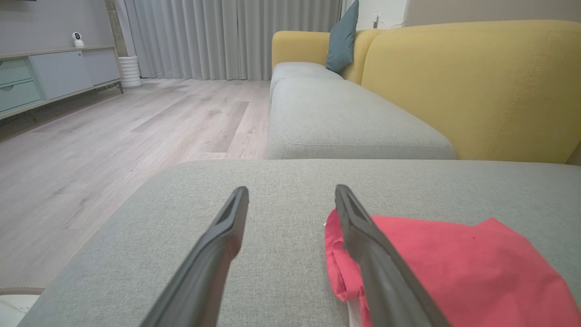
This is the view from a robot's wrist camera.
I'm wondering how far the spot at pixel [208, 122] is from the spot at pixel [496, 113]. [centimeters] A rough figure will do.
Around 168 centimeters, point to point.
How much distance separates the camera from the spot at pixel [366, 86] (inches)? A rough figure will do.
The depth is 57 inches.
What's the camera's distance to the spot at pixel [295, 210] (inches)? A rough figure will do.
It's roughly 12 inches from the lens.
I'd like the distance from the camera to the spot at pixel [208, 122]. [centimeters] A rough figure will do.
I'd say 173 centimeters.
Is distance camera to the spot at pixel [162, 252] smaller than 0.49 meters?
yes
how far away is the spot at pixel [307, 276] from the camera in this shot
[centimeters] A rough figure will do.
Close to 22 centimeters.
